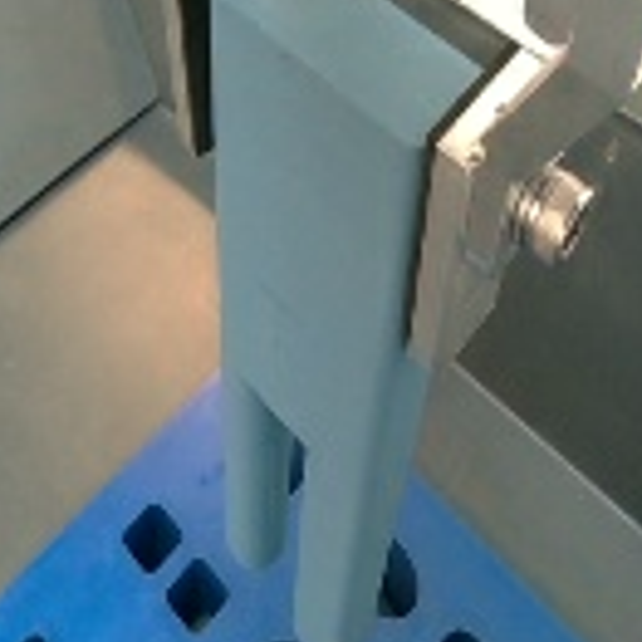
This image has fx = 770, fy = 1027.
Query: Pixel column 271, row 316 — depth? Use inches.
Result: 6.1 in.
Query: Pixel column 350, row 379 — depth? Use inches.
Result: 5.7 in.
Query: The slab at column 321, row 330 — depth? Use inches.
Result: 5.7 in.
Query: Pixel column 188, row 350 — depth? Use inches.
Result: 19.1 in.
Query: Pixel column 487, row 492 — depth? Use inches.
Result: 17.6 in.
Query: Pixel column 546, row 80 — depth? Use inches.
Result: 4.1 in.
